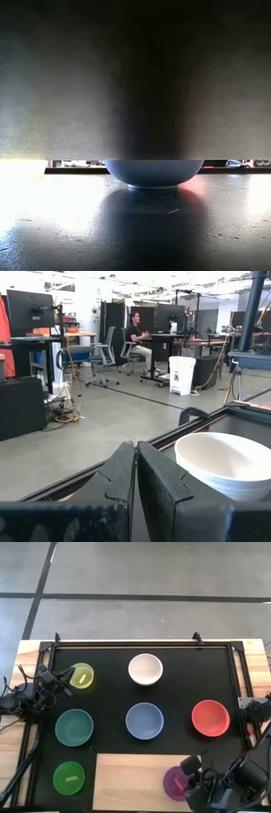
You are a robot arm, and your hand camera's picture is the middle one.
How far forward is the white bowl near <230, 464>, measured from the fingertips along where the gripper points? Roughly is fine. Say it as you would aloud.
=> Ten inches
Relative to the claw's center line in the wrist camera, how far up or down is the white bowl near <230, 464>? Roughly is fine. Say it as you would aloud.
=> Down: seven inches
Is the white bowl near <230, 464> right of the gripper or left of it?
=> Right
